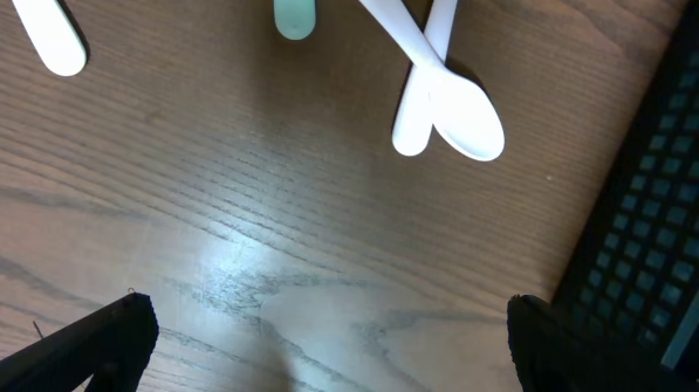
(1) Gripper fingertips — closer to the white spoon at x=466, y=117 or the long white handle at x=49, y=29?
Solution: the white spoon
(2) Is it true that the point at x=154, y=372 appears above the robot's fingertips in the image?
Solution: no
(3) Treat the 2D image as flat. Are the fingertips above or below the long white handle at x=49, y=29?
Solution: below
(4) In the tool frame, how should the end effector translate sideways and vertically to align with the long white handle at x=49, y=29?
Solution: 0.147 m to the left, 0.057 m up
